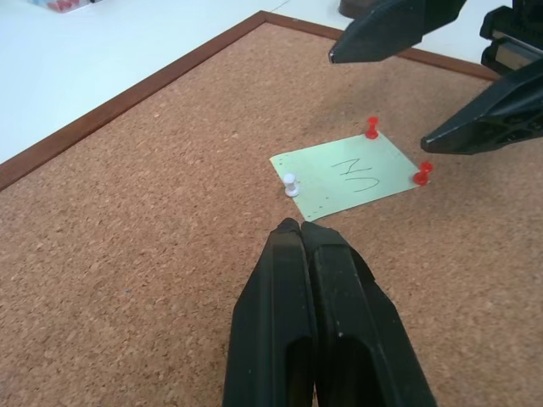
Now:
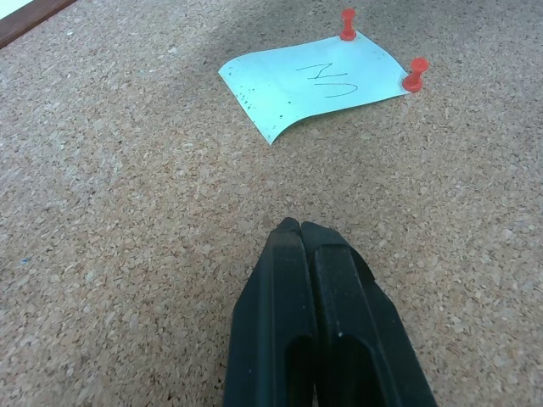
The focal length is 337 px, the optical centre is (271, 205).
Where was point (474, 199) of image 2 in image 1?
[464, 275]
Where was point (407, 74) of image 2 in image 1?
[417, 170]
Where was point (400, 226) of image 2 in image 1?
[406, 291]
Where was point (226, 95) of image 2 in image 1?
[276, 176]
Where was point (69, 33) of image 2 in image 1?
[156, 115]
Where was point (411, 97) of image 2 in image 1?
[419, 189]
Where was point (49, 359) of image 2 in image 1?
[145, 366]
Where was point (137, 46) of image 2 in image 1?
[207, 130]
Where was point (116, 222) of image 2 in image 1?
[193, 269]
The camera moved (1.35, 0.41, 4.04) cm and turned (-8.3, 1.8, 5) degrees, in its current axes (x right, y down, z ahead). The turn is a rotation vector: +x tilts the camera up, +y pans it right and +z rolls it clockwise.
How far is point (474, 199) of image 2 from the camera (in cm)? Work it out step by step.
Same point in image 1: (464, 275)
Lens distortion: small
Corrected for the turn = (464, 275) rotated by (8.3, -1.8, -5) degrees = (450, 209)
Parallax in x = 450 - 474 = -24 px
Pixels from centre = 450 - 271 = 179 px
Depth = (focal length * move right - pixels from centre * move ahead) / parallax = (337 * 1.35 - 179 * 4.04) / (-24) = (454.95 - 723.16) / (-24) = -268.21 / (-24) = 11.2 cm
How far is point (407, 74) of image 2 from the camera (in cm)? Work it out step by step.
Same point in image 1: (417, 170)
Lens distortion: small
Corrected for the turn = (417, 170) rotated by (8.3, -1.8, -5) degrees = (403, 108)
Parallax in y = 108 - 74 = 34 px
Pixels from centre = 108 - 205 = -97 px
Depth = (focal length * move down - pixels from centre * move ahead) / parallax = (337 * 0.41 - (-97) * 4.04) / 34 = (138.17 - (-391.88)) / 34 = 530.05 / 34 = 15.6 cm
